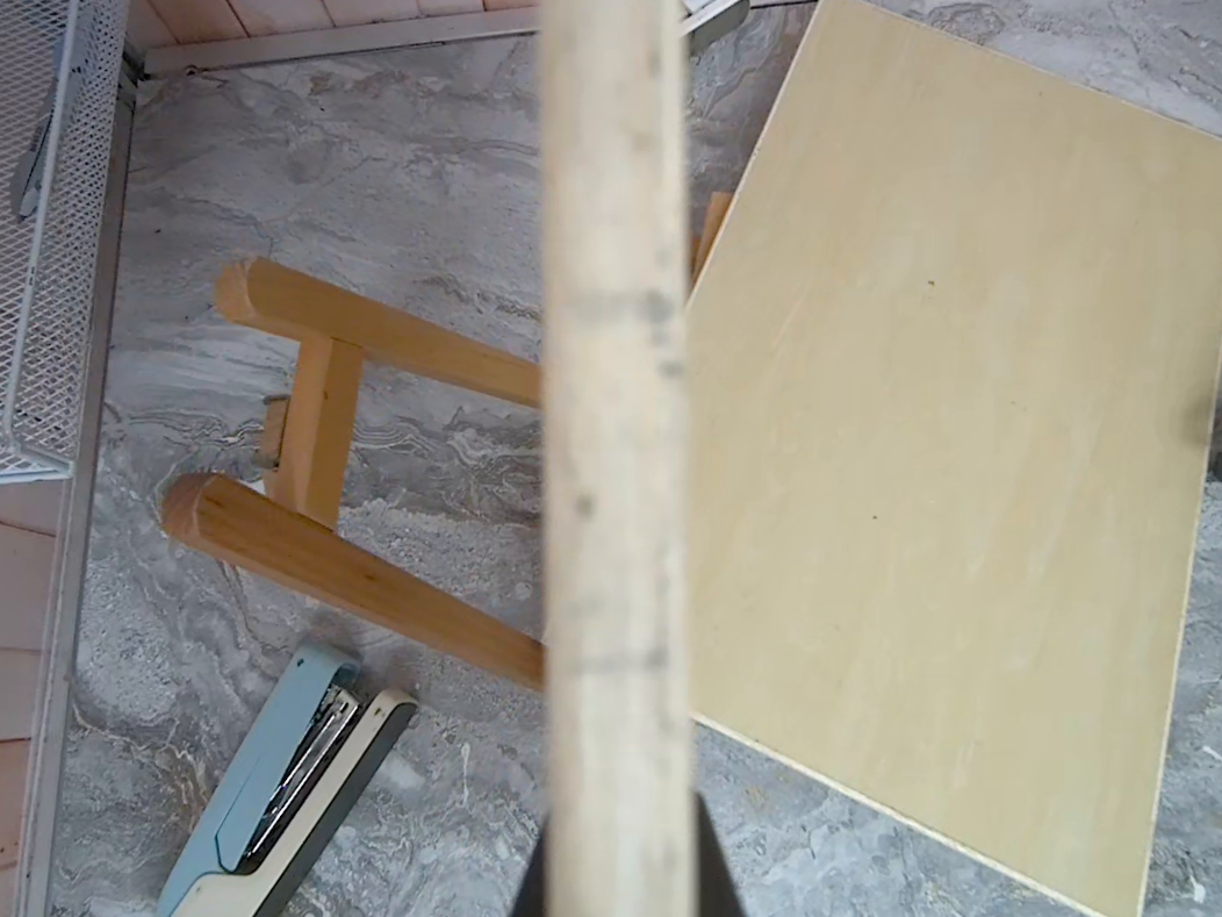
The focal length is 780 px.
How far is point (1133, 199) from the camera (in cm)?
47.0
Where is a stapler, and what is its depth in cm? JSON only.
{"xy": [323, 733], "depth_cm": 41.2}
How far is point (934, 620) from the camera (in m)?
0.380
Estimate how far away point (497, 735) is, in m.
0.437
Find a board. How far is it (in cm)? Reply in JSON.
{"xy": [958, 302], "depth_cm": 43.9}
